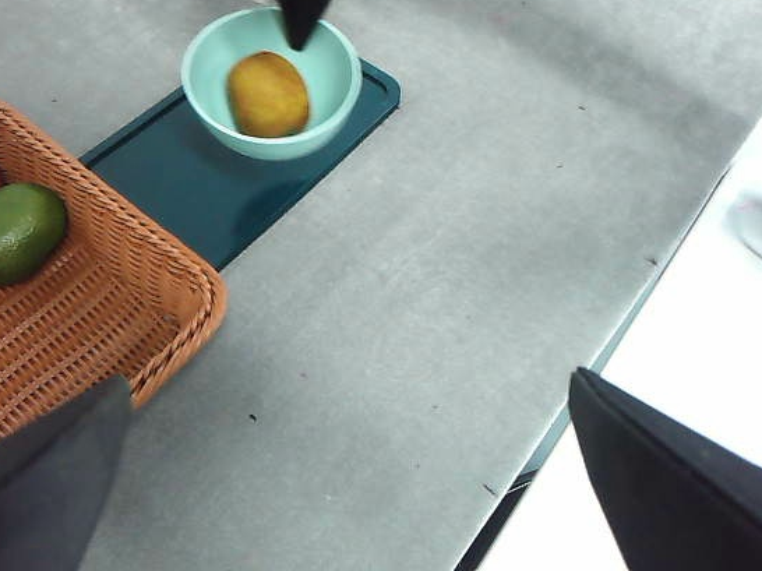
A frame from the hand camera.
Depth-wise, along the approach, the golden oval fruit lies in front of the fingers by 401 millimeters.
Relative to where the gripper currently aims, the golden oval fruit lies 67 millimeters left and 3 millimeters up.
